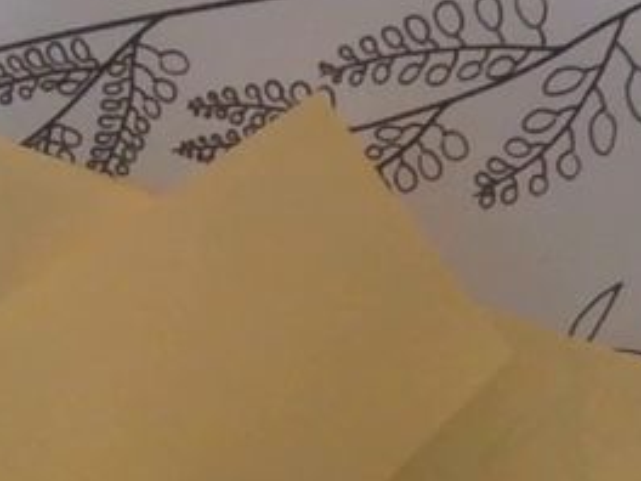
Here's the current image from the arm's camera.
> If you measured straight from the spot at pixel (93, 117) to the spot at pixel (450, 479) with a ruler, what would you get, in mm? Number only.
44
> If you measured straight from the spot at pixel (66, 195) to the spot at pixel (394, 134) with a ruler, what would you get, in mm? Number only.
27
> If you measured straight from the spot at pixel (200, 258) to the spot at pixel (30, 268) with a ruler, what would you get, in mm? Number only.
15
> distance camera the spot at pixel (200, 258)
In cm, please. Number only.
8.0
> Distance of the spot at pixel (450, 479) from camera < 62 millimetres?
no
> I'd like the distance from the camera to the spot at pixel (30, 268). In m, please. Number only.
0.079
